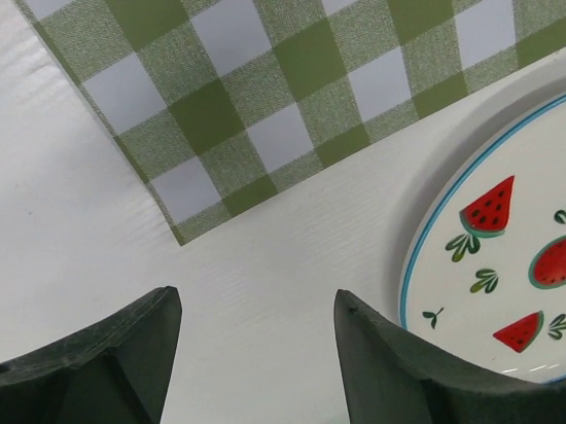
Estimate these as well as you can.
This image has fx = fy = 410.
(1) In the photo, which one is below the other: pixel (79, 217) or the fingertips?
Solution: The fingertips.
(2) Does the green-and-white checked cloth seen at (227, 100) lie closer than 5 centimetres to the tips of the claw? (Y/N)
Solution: N.
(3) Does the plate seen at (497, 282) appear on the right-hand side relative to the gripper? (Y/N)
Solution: Y.
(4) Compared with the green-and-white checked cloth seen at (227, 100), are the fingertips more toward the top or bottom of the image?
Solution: Bottom.
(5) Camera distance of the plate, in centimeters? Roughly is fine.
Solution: 24 centimetres.
